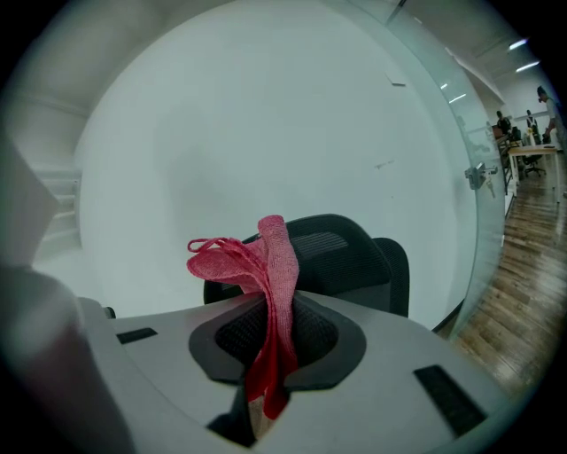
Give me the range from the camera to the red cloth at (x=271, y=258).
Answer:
0.10 m
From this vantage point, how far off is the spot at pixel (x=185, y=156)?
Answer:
0.33 m
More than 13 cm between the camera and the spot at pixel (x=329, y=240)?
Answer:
yes
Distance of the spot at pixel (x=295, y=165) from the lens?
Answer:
0.33 m
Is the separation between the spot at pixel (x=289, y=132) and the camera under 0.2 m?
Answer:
no
